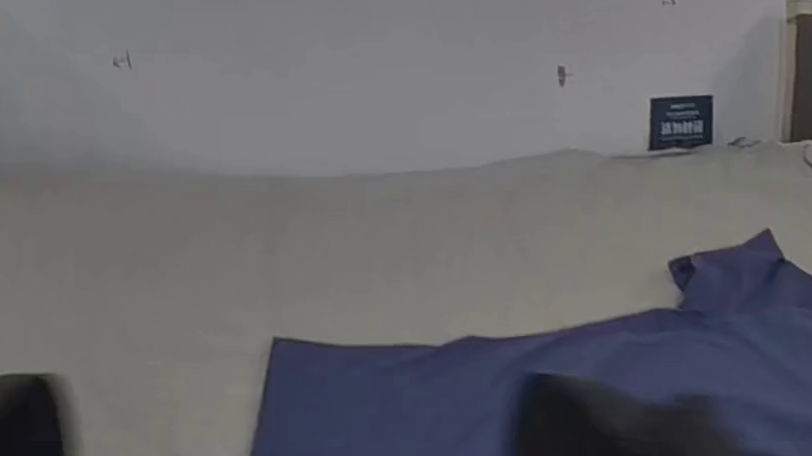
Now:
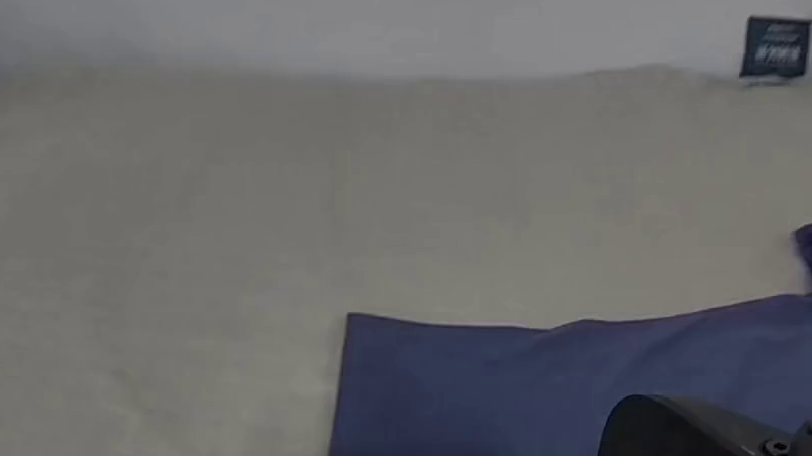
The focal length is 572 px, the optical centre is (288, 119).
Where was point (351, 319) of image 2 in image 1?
[276, 342]
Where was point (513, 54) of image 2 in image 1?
[435, 150]
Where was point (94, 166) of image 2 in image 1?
[64, 245]
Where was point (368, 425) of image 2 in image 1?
[286, 413]
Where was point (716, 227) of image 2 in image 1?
[599, 267]
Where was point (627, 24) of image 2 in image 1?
[537, 116]
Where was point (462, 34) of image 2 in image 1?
[388, 135]
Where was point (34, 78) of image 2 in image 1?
[6, 176]
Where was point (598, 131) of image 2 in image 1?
[502, 205]
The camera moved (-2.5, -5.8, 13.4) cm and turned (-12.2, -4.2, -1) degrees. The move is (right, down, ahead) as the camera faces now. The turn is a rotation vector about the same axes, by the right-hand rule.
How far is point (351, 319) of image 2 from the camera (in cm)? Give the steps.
In image 1: (276, 342)
Lens distortion: too large to triangulate
Depth by eye ≈ 44.5 cm
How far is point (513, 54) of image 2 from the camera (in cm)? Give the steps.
In image 1: (435, 150)
Lens distortion: too large to triangulate
Depth by eye ≈ 104.1 cm
